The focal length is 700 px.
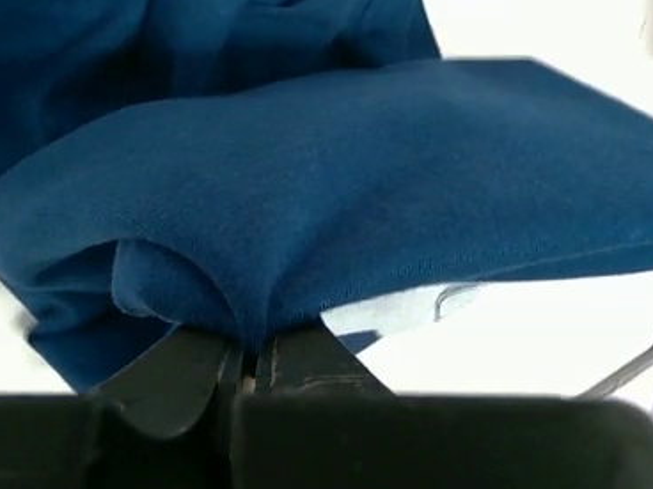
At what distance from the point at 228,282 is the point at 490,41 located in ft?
0.945

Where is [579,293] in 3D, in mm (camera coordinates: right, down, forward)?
(204, 39, 576)

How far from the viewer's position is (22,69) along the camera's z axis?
21.0 centimetres

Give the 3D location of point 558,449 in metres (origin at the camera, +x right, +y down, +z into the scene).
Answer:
(0.011, 0.010, 0.034)

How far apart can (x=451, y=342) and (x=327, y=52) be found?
27.6 centimetres

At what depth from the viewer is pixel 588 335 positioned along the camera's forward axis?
0.635 meters

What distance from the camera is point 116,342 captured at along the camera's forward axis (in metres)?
0.259

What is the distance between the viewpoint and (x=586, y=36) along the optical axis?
0.409 metres

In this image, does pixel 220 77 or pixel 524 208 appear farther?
pixel 220 77

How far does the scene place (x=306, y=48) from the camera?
25.8 cm

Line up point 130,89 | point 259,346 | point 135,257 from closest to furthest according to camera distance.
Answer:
point 259,346, point 135,257, point 130,89

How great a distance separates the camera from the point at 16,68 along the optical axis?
0.686 feet

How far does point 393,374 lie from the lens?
46.1 cm

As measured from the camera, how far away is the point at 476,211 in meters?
0.141

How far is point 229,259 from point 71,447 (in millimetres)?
83

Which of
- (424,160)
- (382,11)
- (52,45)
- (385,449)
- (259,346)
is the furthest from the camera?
(382,11)

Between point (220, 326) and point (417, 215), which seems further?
point (417, 215)

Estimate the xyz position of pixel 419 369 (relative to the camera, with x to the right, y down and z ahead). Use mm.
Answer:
(62, 84, 479)

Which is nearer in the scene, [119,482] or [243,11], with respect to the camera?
[119,482]

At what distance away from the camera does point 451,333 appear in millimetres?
482

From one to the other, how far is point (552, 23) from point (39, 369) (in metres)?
0.316

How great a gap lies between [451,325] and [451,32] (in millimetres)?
210

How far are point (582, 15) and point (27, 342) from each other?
1.111 feet
